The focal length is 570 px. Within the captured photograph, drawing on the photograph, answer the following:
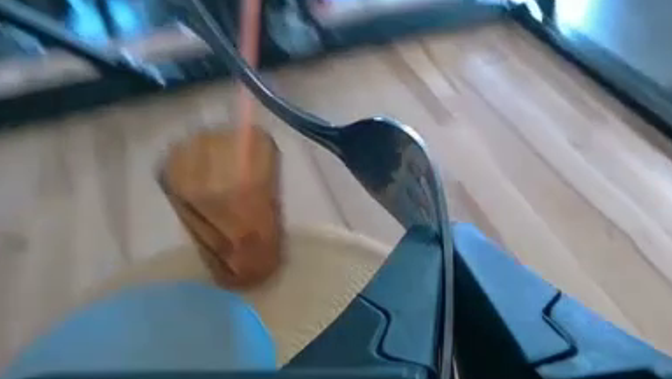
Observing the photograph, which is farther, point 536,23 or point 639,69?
point 639,69

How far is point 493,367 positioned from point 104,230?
0.54 meters

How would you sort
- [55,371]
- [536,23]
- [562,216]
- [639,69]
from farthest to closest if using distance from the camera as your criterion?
[639,69]
[536,23]
[562,216]
[55,371]

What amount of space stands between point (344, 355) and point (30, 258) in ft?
1.81

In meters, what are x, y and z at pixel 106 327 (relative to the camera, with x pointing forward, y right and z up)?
(0.405, -0.151, -0.091)

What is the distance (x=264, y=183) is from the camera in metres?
0.41

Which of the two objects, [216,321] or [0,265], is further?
[0,265]

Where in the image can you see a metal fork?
[369, 151]

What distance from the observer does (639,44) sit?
7.449ft

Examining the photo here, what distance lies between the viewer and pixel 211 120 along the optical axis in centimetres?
68.0

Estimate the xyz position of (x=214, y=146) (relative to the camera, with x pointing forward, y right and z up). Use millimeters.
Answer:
(464, -94, 35)

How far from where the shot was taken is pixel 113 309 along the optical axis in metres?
0.41

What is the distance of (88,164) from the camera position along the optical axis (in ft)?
2.10

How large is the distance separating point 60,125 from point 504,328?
72.6cm

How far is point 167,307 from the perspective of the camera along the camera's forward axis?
0.41 meters

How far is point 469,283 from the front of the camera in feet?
0.28

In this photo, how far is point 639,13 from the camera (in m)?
2.48

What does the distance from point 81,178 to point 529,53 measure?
0.55 m
